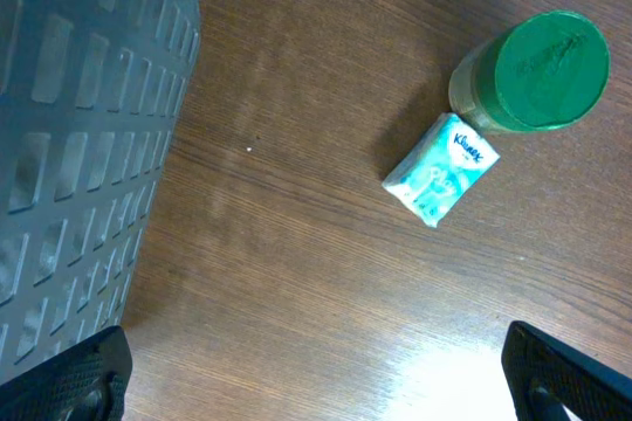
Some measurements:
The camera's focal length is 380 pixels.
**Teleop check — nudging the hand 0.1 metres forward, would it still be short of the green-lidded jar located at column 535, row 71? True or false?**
True

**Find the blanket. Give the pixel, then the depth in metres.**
Not in the image

